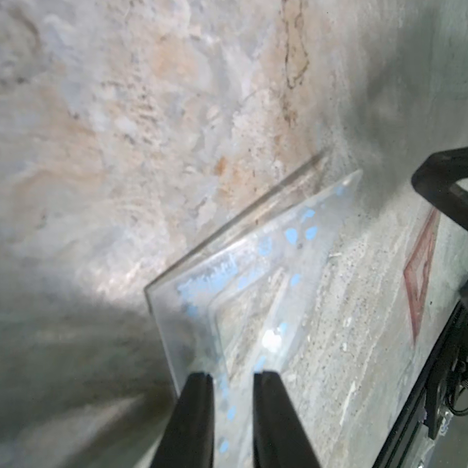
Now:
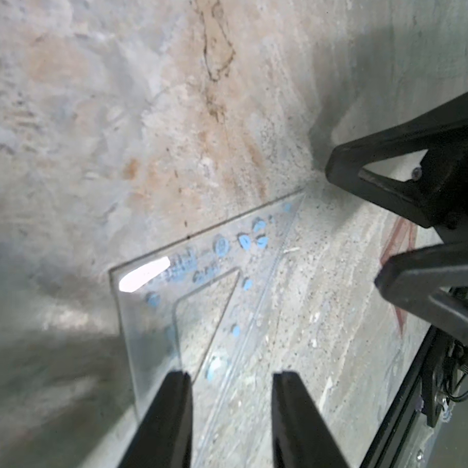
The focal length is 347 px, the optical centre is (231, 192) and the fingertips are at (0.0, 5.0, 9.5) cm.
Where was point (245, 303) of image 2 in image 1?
[294, 302]
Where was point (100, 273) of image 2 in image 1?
[188, 263]
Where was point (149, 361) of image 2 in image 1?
[216, 350]
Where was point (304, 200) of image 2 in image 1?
[349, 207]
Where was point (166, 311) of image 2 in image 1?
[233, 303]
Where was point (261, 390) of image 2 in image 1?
[299, 388]
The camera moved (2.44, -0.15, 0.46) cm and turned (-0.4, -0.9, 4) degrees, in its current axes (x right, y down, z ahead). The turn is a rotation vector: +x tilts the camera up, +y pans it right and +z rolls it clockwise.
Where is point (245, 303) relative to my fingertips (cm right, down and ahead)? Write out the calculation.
Match in image 1: (294, 302)
Lens distortion: small
Without the rotation = (294, 302) rotated by (0.4, 0.9, -4) degrees = (307, 295)
Parallax in x = 307 − 245 = 62 px
Pixels from centre = 307 − 231 = 76 px
Depth = (focal length × move right − pixels from centre × move ahead) / parallax = (347 × 2.44 − 76 × 0.46) / 62 = (846.68 − 34.96) / 62 = 811.72 / 62 = 13.1 cm
Right of the camera ≈ 0.5 cm
Down from the camera ≈ 3.9 cm
From the fingertips = (right, down, depth) − fingertips = (0.5, 3.9, 13.1) − (0.0, 5.0, 9.5) = (0.5, -1.1, 3.6) cm
Would closing now pinch that exact spot? no
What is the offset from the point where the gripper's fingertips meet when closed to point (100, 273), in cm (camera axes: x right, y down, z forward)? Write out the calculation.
Match in image 1: (188, 263)
Lens distortion: small
Without the rotation = (188, 263) rotated by (0.4, 0.9, -4) degrees = (199, 263)
Parallax in x = 199 − 100 = 99 px
Pixels from centre = 199 − 231 = -32 px
Depth = (focal length × move right − pixels from centre × move ahead) / parallax = (347 × 2.44 − (-32) × 0.46) / 99 = (846.68 − (-14.72)) / 99 = 861.4 / 99 = 8.7 cm
Right of the camera = (x − centre x) × depth / focal length = (100 − 231) × 8.7 / 347 = -3.3 cm
Down from the camera = (y − centre y) × depth / focal length = (273 − 192) × 8.7 / 347 = 2.0 cm
From the fingertips = (right, down, depth) − fingertips = (-3.3, 2.0, 8.7) − (0.0, 5.0, 9.5) = (-3.3, -3.0, -0.8) cm
Would closing now pinch that exact spot? no
